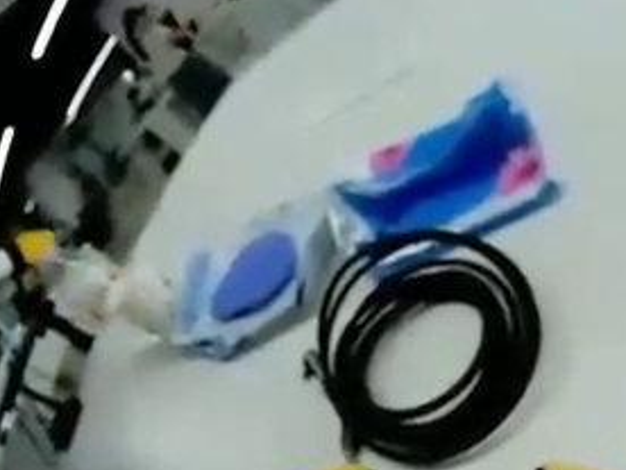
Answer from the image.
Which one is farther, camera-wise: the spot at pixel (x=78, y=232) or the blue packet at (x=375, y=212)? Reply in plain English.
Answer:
My answer is the spot at pixel (x=78, y=232).
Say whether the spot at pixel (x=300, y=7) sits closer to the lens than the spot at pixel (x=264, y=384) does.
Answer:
Nope.
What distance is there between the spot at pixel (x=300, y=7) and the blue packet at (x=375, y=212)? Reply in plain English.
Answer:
Straight line: 100.7 cm.
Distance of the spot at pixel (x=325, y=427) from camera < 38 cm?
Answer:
Yep.
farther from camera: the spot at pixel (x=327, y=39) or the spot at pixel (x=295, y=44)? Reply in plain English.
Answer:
The spot at pixel (x=295, y=44), it's more distant.
